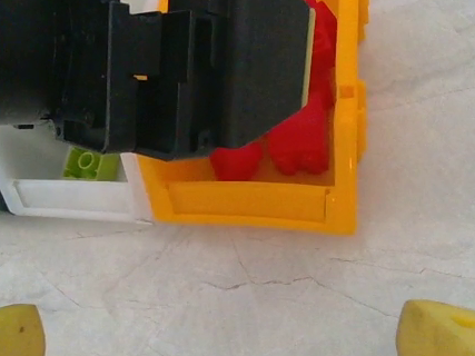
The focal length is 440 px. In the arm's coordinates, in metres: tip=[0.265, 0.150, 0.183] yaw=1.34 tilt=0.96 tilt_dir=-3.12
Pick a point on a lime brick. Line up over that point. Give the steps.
Lime brick: at (88, 162)
Spot straight below the gripper: (323, 355)
Offset right in the image ≈ -0.156 m
Offset up in the image ≈ 0.134 m
Image right, in the arm's axes = (cos(yaw), sin(yaw)) = (cos(1.34), sin(1.34)) = (0.229, 0.973)
Image up, in the arm's axes = (-sin(yaw), cos(yaw)) = (-0.973, 0.229)
Move = offset right × image right + offset up × image up = -0.156 × (0.229, 0.973) + 0.134 × (-0.973, 0.229) = (-0.166, -0.121) m
New position = tip + move = (0.265, 0.150) + (-0.166, -0.121) = (0.099, 0.029) m
Distance to move = √((-0.166)² + (-0.121)²) = 0.205 m
Already lined up (within 0.02 m)? 0.205 ≥ 0.02, so no
